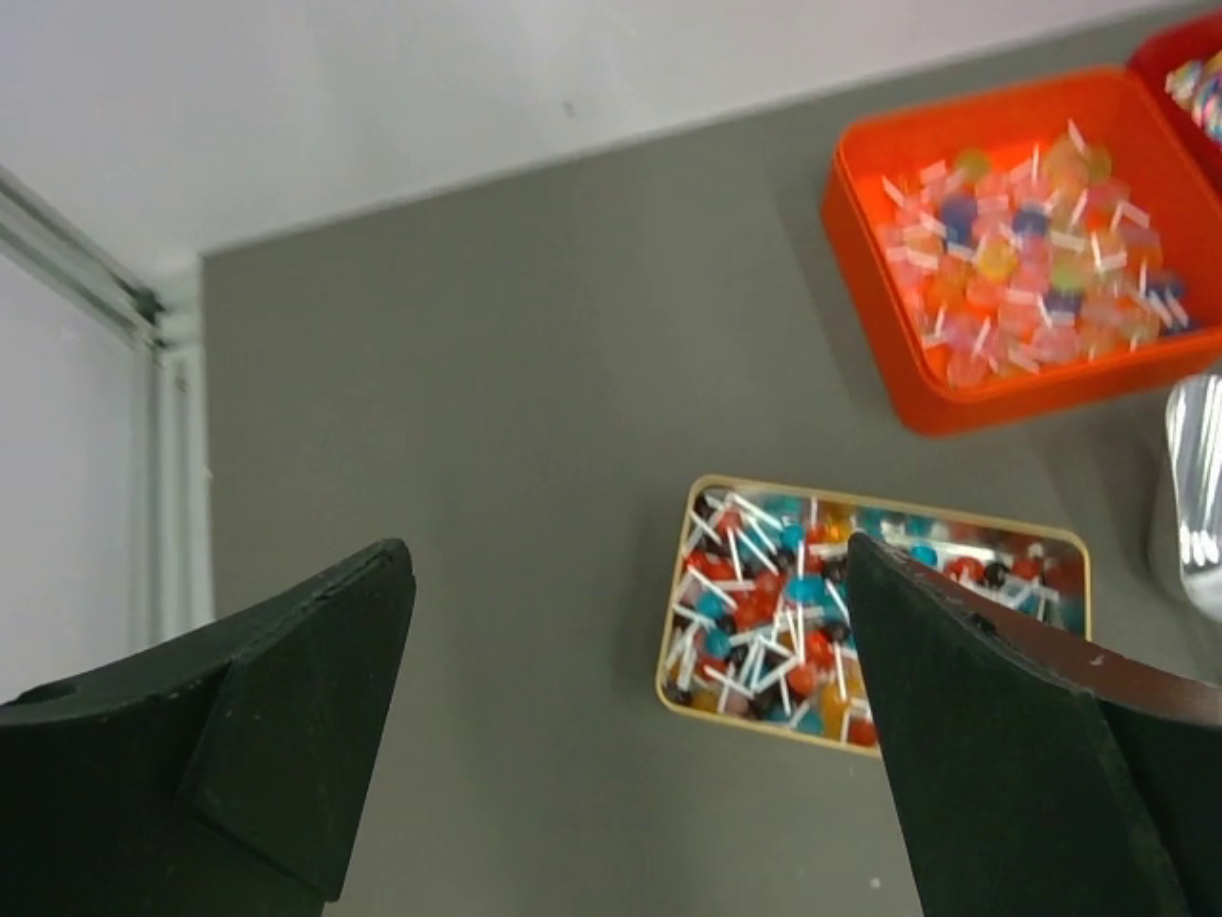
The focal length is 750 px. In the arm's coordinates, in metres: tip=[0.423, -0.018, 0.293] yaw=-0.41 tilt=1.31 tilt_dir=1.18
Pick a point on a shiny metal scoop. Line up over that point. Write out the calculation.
Shiny metal scoop: at (1186, 526)
Where the gripper would land: (679, 707)
Offset right in the image ≈ 0.251 m
Offset up in the image ≈ 0.078 m
Image right, in the arm's axes = (cos(yaw), sin(yaw)) = (cos(-0.41), sin(-0.41)) = (0.917, -0.399)
Image up, in the arm's axes = (-sin(yaw), cos(yaw)) = (0.399, 0.917)
Move = offset right × image right + offset up × image up = 0.251 × (0.917, -0.399) + 0.078 × (0.399, 0.917) = (0.261, -0.029) m
New position = tip + move = (0.423, -0.018) + (0.261, -0.029) = (0.684, -0.047) m
Length of the move = √(0.261² + (-0.029)²) = 0.263 m
Lined up already (within 0.02 m)? 0.263 ≥ 0.02, so no
